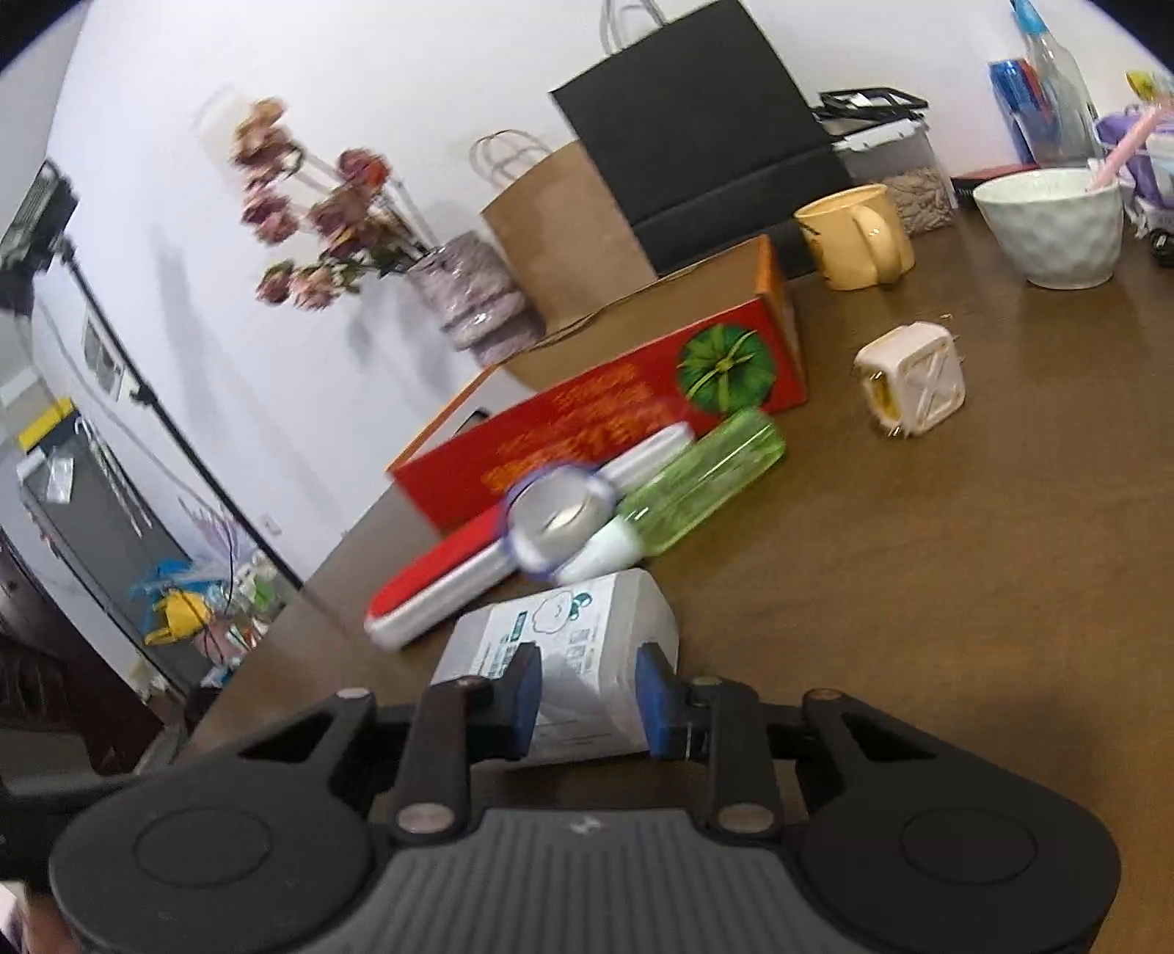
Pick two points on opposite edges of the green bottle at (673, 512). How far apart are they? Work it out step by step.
Actual span ≈ 3.0 cm
Edges: (649, 482), (688, 532)
Span in pixels = sqrt((688 - 649)^2 + (532 - 482)^2) = 63 px
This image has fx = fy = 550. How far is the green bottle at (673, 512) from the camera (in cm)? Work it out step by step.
Distance from the camera = focal length * actual span / span in pixels = 550 * 3.0 / 63 = 26.2 cm
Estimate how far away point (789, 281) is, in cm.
51.5
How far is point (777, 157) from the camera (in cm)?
44.6
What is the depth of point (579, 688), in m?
0.141
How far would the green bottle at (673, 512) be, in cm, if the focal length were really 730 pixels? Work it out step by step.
Distance from the camera = focal length * actual span / span in pixels = 730 * 3.0 / 63 = 34.8 cm
